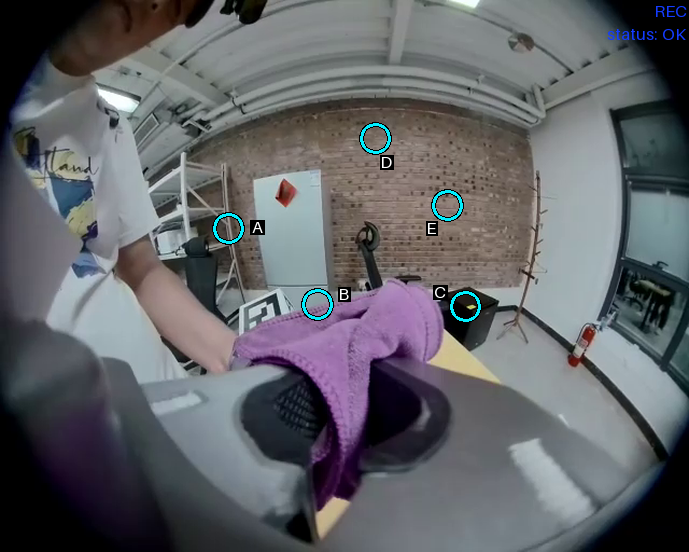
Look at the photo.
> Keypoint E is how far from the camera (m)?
1.48
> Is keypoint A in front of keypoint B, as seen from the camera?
No.
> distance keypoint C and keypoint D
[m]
1.74
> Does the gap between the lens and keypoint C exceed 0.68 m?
Yes.
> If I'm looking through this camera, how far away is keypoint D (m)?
1.33
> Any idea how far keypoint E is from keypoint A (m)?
2.43
